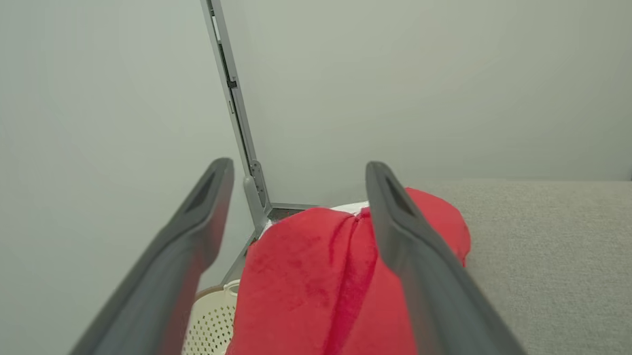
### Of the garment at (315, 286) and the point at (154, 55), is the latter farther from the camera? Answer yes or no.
Yes.

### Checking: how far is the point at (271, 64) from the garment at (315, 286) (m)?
0.705

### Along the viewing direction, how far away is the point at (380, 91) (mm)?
822

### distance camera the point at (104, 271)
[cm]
49.5

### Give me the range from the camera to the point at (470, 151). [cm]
83.8

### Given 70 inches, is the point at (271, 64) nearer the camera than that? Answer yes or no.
Yes.

